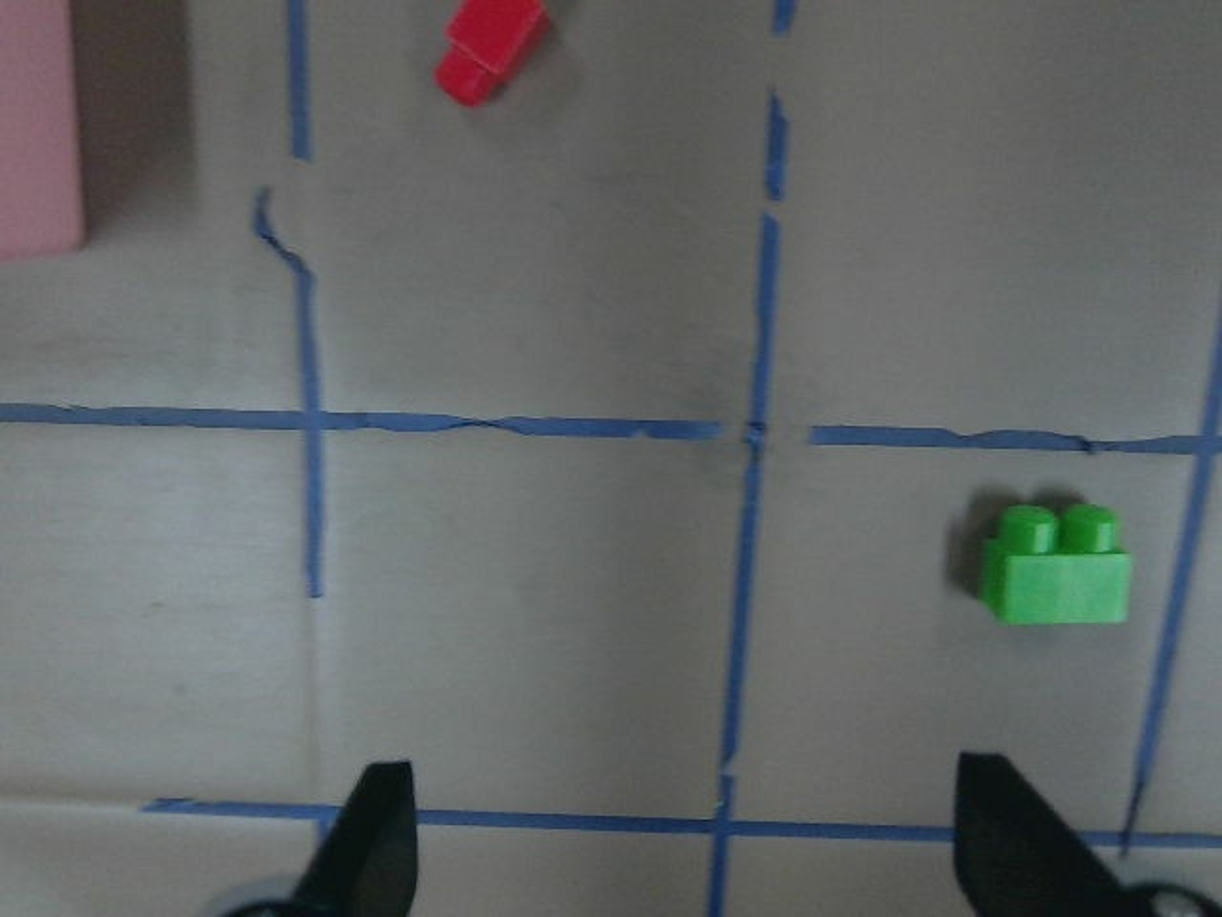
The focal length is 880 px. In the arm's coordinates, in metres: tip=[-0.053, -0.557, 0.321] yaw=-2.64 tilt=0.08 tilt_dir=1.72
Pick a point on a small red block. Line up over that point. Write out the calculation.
Small red block: pixel (493, 33)
Where the gripper would land: (655, 466)
Gap right in the picture ≈ -0.073 m
Gap up in the picture ≈ 0.211 m
Picture right, in the arm's axes = (cos(yaw), sin(yaw)) = (cos(-2.64), sin(-2.64)) = (-0.877, -0.481)
Picture up, in the arm's axes = (-sin(yaw), cos(yaw)) = (0.481, -0.877)
Move = gap right × picture right + gap up × picture up = -0.073 × (-0.877, -0.481) + 0.211 × (0.481, -0.877) = (0.166, -0.150) m
Target = tip + move = (-0.053, -0.557) + (0.166, -0.150) = (0.113, -0.707) m
Distance to move = √(0.166² + (-0.150)²) = 0.224 m
Lined up before the move (within 0.02 m)? 0.224 ≥ 0.02, so no
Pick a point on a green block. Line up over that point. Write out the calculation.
Green block: pixel (1054, 572)
Where the gripper would land: (655, 466)
Gap right in the picture ≈ 0.206 m
Gap up in the picture ≈ -0.053 m
Picture right, in the arm's axes = (cos(yaw), sin(yaw)) = (cos(-2.64), sin(-2.64)) = (-0.877, -0.481)
Picture up, in the arm's axes = (-sin(yaw), cos(yaw)) = (0.481, -0.877)
Move = gap right × picture right + gap up × picture up = 0.206 × (-0.877, -0.481) + (-0.053) × (0.481, -0.877) = (-0.206, -0.053) m
Target = tip + move = (-0.053, -0.557) + (-0.206, -0.053) = (-0.259, -0.610) m
Distance to move = √((-0.206)² + (-0.053)²) = 0.213 m
Lined up before the move (within 0.02 m)? 0.213 ≥ 0.02, so no
